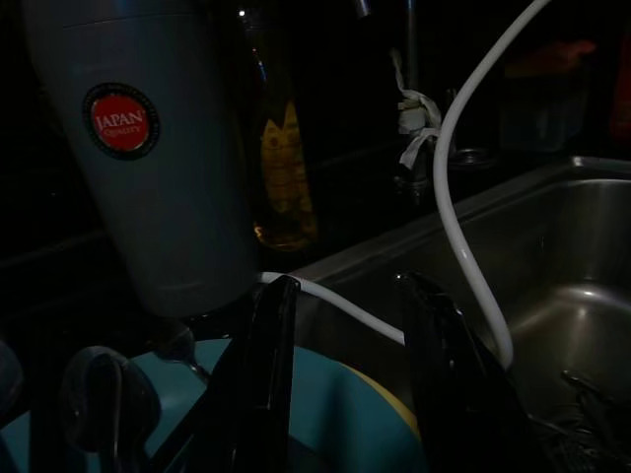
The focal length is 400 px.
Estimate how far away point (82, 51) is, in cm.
23.9
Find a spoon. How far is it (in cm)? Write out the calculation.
Position in the image: (98, 403)
Opposite edges: (95, 453), (123, 356)
Span in pixels = sqrt((123 - 95)^2 + (453 - 356)^2) = 101 px
True span ≈ 5.4 cm
Distance from the camera = focal length * true span / span in pixels = 400 * 5.4 / 101 = 21.4 cm
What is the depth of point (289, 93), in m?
0.367
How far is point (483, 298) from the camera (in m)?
0.283
